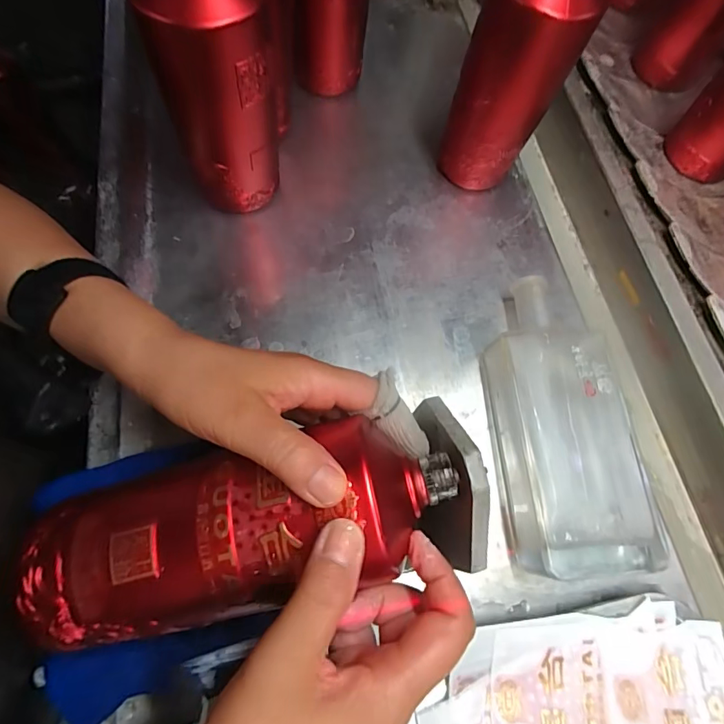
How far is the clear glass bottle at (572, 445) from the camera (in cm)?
34.9
